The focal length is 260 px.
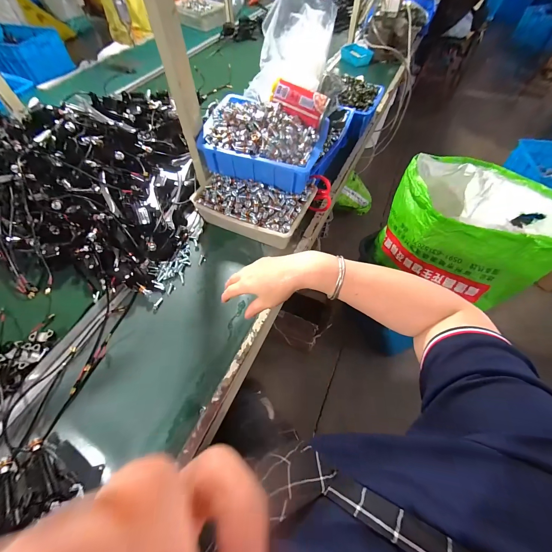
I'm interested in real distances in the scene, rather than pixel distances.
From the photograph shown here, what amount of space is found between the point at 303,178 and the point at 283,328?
0.672 metres

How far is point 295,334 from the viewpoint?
1.046m

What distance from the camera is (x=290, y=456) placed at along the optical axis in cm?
28.4

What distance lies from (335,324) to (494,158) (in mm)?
1449

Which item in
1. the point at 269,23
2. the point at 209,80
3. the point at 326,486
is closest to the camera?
the point at 326,486

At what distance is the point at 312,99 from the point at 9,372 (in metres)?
0.727

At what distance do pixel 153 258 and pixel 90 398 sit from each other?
0.907 ft

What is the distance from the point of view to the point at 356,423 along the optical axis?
3.505 ft

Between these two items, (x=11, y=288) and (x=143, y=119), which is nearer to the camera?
(x=11, y=288)

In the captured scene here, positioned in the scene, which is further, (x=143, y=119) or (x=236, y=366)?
(x=143, y=119)

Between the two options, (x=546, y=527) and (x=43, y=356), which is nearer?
(x=546, y=527)

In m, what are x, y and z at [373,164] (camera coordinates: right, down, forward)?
(0.670, -0.765, 1.760)

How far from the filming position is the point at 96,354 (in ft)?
1.517

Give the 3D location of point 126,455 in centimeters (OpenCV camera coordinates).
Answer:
(-22.7, 27.2, 38.8)

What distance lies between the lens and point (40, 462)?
1.225 feet

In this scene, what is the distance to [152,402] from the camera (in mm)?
424

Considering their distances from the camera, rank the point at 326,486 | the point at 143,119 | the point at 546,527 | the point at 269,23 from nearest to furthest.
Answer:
the point at 546,527
the point at 326,486
the point at 269,23
the point at 143,119

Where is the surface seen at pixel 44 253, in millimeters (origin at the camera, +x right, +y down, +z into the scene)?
(-490, -47, 543)

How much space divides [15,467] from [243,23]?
6.310 feet

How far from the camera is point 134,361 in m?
0.455

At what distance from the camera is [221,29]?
135.8 centimetres

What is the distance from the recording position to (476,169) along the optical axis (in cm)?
76.4

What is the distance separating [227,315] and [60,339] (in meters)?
0.312
